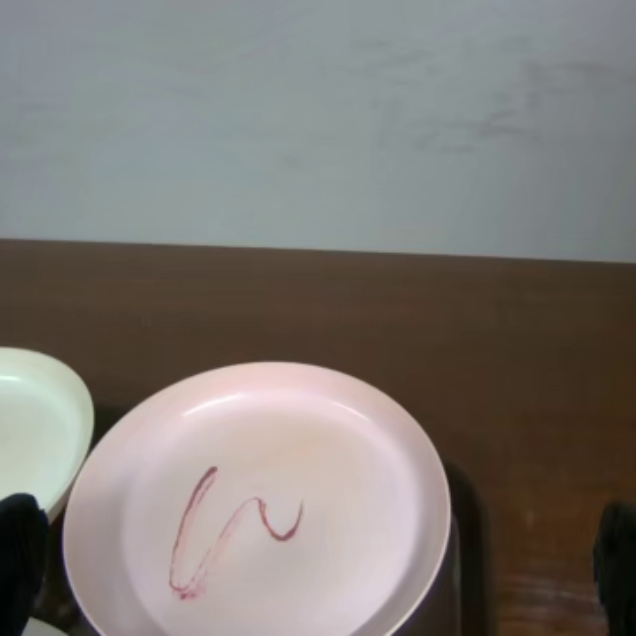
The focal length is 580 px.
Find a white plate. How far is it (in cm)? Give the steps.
Pixel: (260, 506)
Edge pixels: (71, 499), (447, 499)
Size in pixels = 447 - 71 = 376 px
Real size ≈ 18.4 cm
Distance = focal length * real size / size in pixels = 580 * 18.4 / 376 = 28.4 cm
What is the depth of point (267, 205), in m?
0.616
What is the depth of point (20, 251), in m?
0.629
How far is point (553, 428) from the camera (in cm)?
37.6
